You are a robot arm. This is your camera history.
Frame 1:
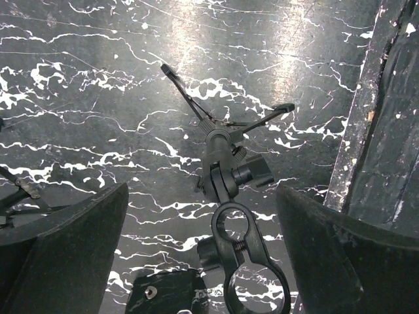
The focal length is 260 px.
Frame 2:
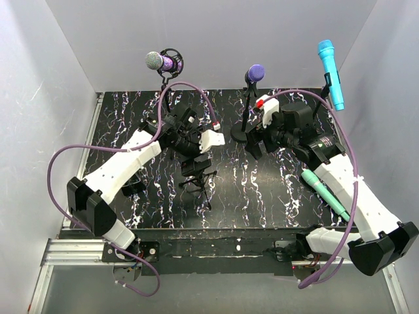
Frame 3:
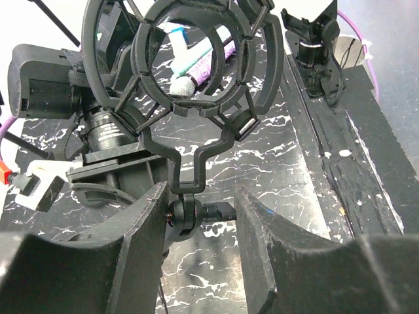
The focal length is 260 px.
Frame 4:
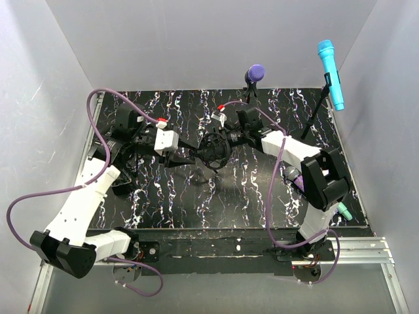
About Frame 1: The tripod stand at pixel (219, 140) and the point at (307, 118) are 16.4 centimeters apart.
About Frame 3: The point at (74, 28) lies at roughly 71.2 centimeters from the camera.
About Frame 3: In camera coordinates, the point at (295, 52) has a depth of 55.3 centimeters.
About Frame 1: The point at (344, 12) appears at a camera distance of 28.1 centimeters.
